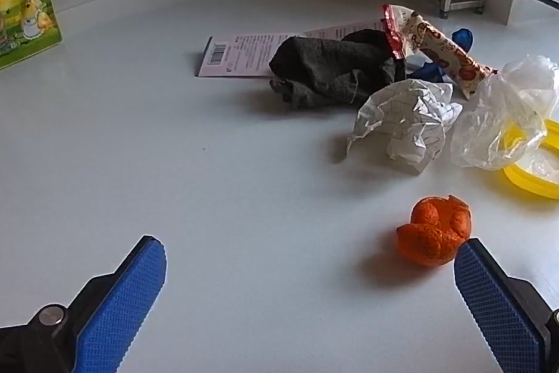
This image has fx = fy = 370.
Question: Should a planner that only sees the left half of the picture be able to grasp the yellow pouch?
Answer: Yes

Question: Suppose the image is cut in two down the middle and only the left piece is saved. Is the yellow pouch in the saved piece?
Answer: Yes

